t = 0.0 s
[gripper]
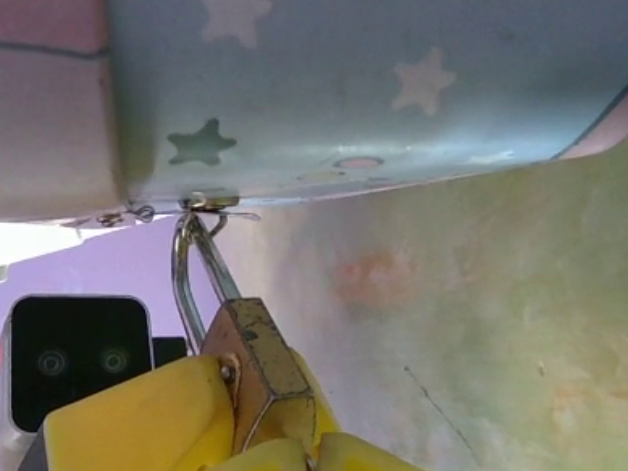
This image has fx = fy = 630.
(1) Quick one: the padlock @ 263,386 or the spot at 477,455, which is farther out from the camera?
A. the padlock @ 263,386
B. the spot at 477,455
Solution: B.
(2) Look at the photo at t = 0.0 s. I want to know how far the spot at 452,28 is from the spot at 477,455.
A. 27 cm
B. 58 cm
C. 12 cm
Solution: C.
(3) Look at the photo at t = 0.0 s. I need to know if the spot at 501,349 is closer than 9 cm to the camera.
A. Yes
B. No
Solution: B.
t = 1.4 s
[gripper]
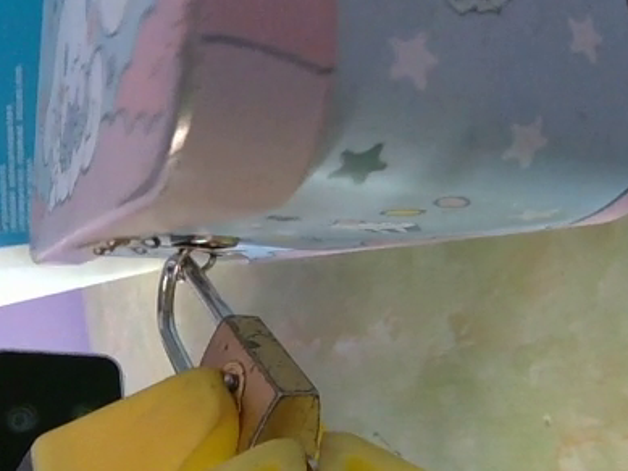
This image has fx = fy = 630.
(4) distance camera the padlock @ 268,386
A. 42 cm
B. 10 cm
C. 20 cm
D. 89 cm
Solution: B.
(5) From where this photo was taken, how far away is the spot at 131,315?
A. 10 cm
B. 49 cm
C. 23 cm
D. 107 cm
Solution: B.
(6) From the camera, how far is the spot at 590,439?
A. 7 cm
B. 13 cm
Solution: B.
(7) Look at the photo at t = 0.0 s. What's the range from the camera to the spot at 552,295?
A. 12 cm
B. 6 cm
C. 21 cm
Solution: A.
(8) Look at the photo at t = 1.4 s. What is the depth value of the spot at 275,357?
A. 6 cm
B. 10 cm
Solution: B.
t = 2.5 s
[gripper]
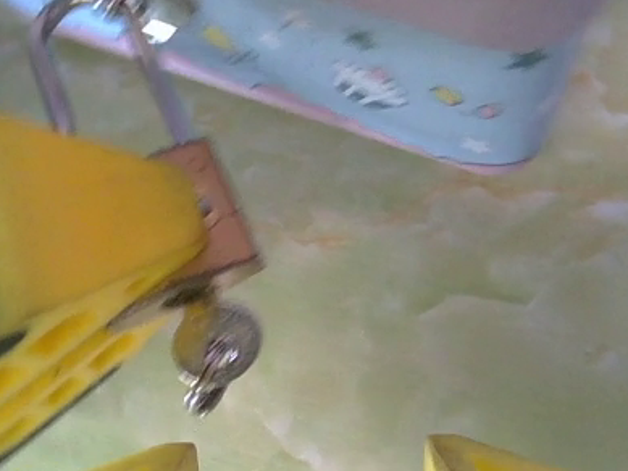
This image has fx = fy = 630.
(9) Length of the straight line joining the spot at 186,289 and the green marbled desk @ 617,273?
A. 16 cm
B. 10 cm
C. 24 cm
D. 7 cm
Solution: B.
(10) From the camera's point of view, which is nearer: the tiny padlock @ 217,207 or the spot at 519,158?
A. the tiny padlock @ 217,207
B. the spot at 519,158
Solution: A.
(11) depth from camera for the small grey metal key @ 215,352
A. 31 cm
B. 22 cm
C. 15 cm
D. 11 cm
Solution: D.
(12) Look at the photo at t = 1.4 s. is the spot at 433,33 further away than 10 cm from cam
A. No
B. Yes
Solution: A.
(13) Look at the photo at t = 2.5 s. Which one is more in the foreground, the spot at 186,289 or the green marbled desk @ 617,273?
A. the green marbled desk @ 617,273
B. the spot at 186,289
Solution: B.
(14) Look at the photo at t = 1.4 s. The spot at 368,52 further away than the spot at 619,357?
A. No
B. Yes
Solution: A.
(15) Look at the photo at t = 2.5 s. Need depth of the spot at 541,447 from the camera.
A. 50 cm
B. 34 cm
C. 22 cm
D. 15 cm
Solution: D.
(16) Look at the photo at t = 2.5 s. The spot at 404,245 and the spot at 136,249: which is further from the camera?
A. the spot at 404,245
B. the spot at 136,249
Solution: A.
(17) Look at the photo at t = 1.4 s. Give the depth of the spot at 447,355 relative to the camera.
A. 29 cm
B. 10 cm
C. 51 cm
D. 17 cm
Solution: D.
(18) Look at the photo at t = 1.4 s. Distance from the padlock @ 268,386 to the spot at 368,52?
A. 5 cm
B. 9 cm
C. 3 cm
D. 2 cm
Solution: A.
